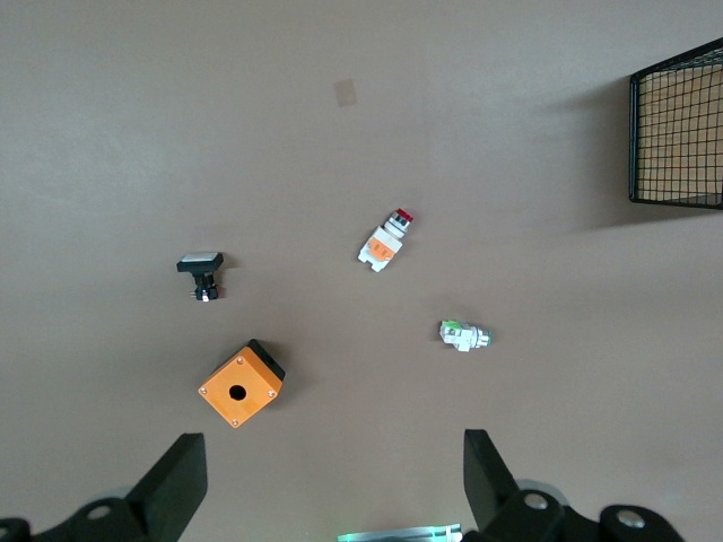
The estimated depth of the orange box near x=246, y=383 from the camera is 557mm.
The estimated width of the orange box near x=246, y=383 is 96mm.
